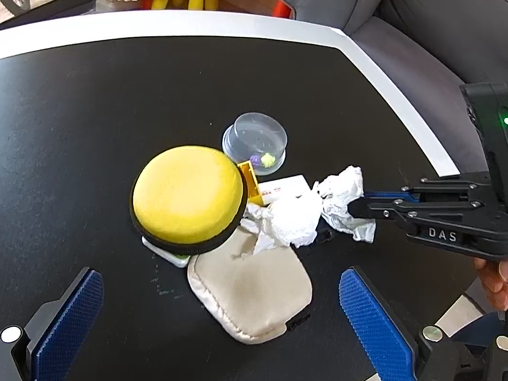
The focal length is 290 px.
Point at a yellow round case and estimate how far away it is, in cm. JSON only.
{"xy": [186, 197], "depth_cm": 18.0}
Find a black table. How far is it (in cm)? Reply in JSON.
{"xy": [27, 153], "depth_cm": 21.7}
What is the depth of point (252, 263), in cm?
19.3
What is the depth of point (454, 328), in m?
0.724
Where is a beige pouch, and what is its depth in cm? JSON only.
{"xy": [249, 291], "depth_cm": 18.2}
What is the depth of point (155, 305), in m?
0.180
